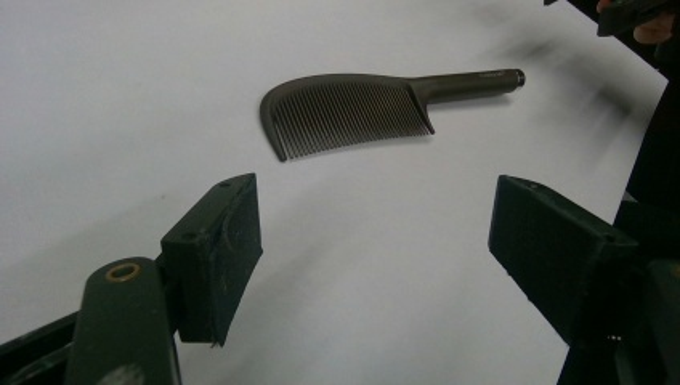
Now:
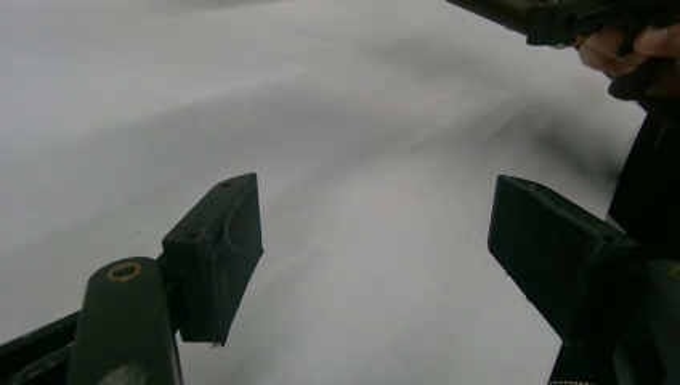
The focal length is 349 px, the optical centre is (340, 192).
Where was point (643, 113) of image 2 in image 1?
[665, 81]
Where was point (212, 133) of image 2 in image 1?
[230, 105]
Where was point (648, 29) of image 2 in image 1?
out of view
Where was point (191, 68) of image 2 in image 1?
[207, 44]
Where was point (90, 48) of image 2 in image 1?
[110, 27]
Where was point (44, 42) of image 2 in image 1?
[67, 22]
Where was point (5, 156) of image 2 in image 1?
[39, 127]
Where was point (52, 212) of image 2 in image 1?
[84, 178]
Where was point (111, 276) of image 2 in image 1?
on the gripper
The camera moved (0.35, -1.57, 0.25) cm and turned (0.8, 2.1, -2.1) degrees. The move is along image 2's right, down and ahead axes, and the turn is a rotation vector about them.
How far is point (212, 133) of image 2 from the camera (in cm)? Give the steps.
Match in image 1: (230, 105)
Lens distortion: small
Corrected for the turn = (230, 105) rotated by (-0.8, -2.1, 2.1) degrees = (219, 105)
Disparity in y = 105 - 133 = -28 px
Pixels from centre = 105 - 192 = -87 px
Depth = (focal length * move down - pixels from centre * move ahead) / disparity = (349 * (-1.57) - (-87) * 0.25) / (-28) = (-547.93 - (-21.75)) / (-28) = -526.18 / (-28) = 18.8 cm
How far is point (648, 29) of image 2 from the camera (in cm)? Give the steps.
Match in image 1: out of view, so can't triangulate
Depth by eye ~ 20.2 cm
